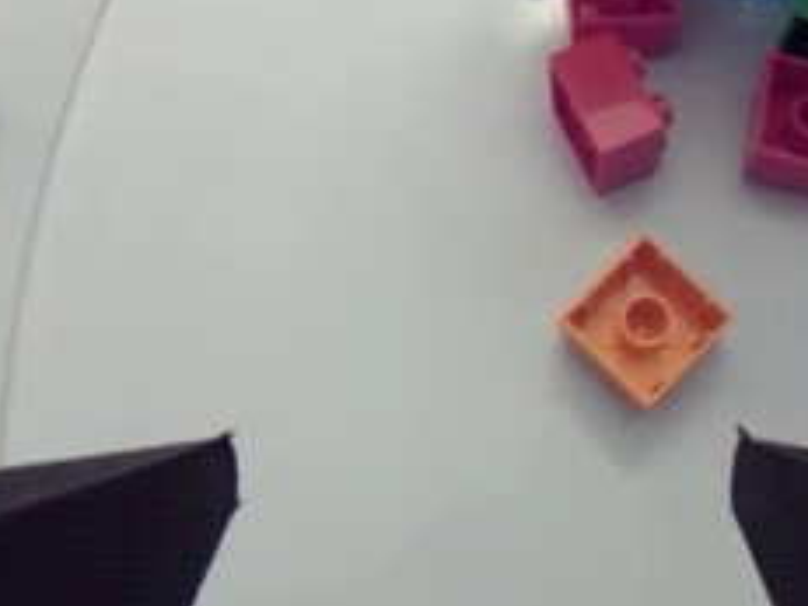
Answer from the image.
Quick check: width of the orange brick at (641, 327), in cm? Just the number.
3.3
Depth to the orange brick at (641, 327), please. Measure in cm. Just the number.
19.9
